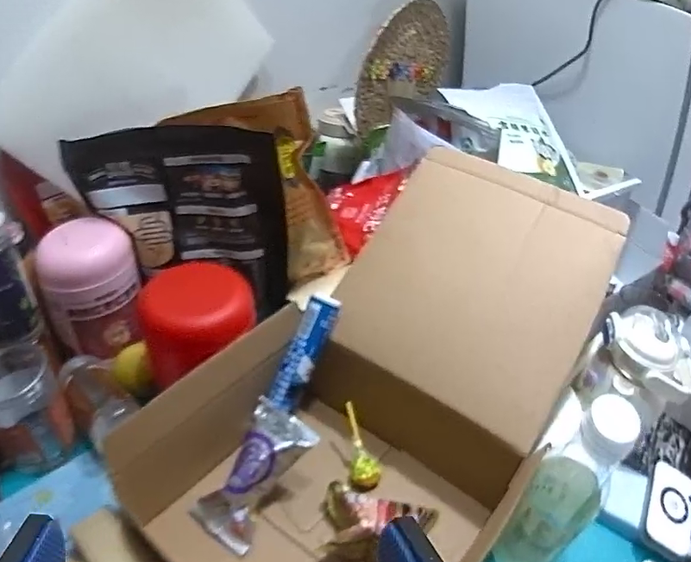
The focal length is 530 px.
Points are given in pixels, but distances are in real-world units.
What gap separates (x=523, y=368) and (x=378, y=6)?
0.74 meters

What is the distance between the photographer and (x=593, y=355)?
1.607ft

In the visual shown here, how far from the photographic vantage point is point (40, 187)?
509 millimetres

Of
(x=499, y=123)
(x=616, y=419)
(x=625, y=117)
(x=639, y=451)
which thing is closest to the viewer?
(x=616, y=419)

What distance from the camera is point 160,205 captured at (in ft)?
1.68

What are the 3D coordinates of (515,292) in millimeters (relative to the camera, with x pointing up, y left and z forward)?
(-5, -155, 465)

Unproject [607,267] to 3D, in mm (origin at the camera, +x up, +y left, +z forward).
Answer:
(22, -245, 451)

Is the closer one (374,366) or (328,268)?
(374,366)

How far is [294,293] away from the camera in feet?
1.96

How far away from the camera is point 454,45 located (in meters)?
1.12

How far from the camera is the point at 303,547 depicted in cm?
40.1

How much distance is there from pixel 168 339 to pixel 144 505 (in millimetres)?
143

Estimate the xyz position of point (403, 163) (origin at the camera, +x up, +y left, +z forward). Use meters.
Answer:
(0.152, -0.078, 0.676)

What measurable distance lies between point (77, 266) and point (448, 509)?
16.54 inches

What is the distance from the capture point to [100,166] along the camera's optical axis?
1.609 ft

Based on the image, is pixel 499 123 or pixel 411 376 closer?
pixel 411 376

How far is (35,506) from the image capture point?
0.39 metres

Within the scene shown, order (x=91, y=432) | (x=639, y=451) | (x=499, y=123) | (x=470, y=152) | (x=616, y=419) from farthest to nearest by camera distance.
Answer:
(x=499, y=123)
(x=470, y=152)
(x=639, y=451)
(x=91, y=432)
(x=616, y=419)

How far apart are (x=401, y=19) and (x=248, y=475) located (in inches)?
23.21

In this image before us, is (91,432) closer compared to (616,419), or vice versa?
(616,419)

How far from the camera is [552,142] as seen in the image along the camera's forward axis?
76.8 cm

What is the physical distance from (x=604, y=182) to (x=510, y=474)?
0.66 metres

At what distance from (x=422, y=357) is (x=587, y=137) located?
2.368 feet
